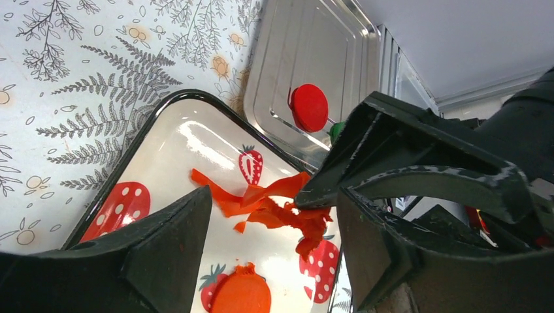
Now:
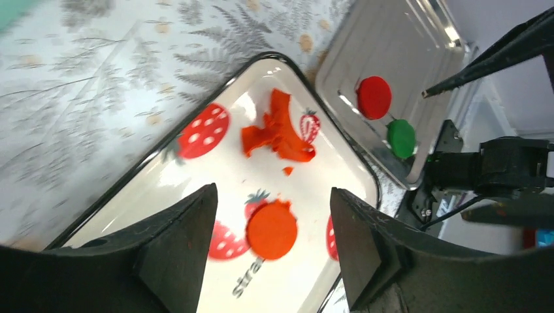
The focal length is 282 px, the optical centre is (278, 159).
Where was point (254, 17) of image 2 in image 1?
[146, 50]
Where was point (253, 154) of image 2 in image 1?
hidden
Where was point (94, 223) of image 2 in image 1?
out of view
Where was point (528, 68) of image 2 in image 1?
[433, 42]
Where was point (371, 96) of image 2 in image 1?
[307, 107]
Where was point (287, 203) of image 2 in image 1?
[251, 265]
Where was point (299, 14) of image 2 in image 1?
[204, 33]
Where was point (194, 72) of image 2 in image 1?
[77, 146]
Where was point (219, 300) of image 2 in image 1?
out of view
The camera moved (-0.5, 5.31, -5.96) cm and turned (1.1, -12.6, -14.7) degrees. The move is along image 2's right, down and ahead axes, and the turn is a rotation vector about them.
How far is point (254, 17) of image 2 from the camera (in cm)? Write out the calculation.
Match in image 1: (146, 50)
Lens distortion: small
Corrected for the turn = (146, 50) rotated by (-1.1, 12.6, 14.7) degrees = (244, 42)
Shift in y = 42 - 17 = 25 px
Pixels from centre = 42 - 159 = -117 px
Depth = (focal length * move down - pixels from centre * move ahead) / shift = (282 * 5.31 - (-117) * (-5.96)) / 25 = (1497.42 - 697.32) / 25 = 800.1 / 25 = 32.0 cm
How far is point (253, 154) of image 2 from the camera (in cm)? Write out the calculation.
Match in image 1: hidden, so can't triangulate
Depth by eye ≈ 30.8 cm
